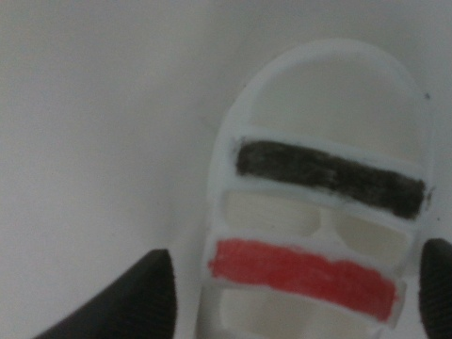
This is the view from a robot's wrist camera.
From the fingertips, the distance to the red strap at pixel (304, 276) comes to 0.034m.
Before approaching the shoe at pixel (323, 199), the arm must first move 0.004m to the right and 0.033m up.
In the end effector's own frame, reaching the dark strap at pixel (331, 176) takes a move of 0.006m to the right, 0.037m up and 0.015m back.
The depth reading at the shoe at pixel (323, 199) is 0.092m.
